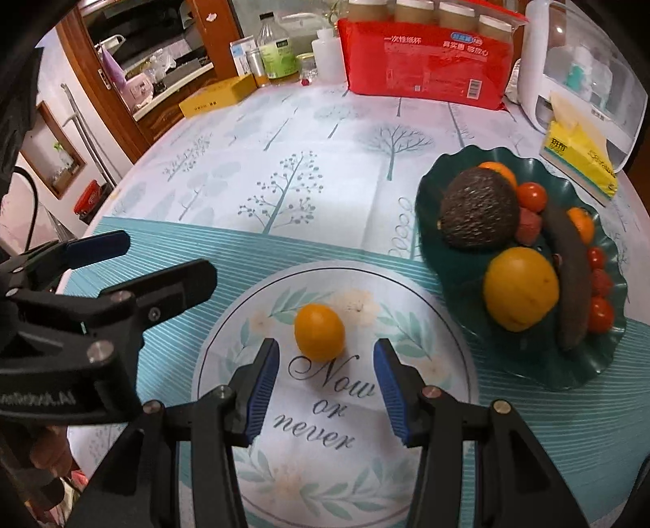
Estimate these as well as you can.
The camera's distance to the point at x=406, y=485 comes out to 109 mm.
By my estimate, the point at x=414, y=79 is 281 mm from the camera.
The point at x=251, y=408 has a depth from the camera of 73 mm.
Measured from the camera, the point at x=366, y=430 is 131 mm away.
